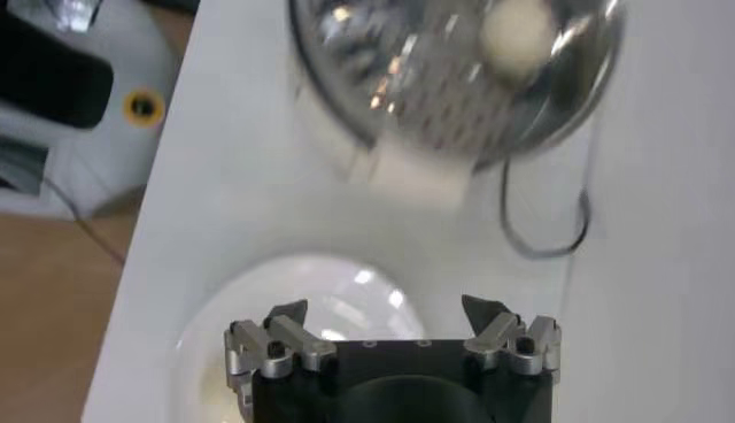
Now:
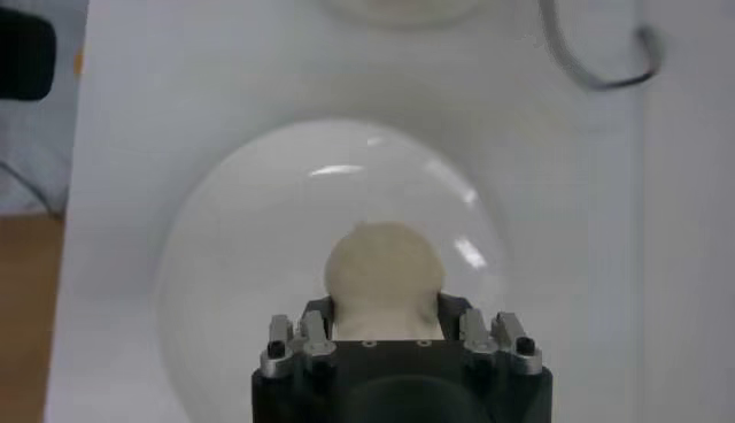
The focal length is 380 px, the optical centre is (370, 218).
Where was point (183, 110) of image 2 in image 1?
[212, 230]
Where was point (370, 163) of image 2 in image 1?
[342, 288]
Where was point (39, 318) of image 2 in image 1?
[46, 304]
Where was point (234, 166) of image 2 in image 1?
[241, 282]
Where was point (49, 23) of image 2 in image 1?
[113, 67]
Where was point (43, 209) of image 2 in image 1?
[72, 218]
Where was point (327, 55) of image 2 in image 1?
[327, 199]
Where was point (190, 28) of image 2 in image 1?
[228, 169]
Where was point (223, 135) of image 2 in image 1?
[238, 251]
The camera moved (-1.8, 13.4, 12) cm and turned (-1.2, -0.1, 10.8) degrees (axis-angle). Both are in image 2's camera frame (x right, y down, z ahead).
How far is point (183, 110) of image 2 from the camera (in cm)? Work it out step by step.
In image 1: (212, 230)
Lens distortion: small
Without the rotation = (212, 230) rotated by (1.2, 0.1, -10.8) degrees = (217, 251)
Shift in y = 251 - 110 = 141 px
Pixels from centre = 251 - 218 = 33 px
Depth = (focal length · move down - pixels from centre · move ahead) / shift = (380 · 13.4 - 33 · 12) / 141 = (5092 - 396) / 141 = 4696 / 141 = 33.3 cm
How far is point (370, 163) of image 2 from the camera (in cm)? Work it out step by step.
In image 1: (342, 288)
Lens distortion: small
Without the rotation = (342, 288) rotated by (1.2, 0.1, -10.8) degrees = (356, 284)
Shift in y = 284 - 163 = 121 px
Pixels from centre = 284 - 218 = 66 px
Depth = (focal length · move down - pixels from centre · move ahead) / shift = (380 · 13.4 - 66 · 12) / 121 = (5092 - 792) / 121 = 4300 / 121 = 35.5 cm
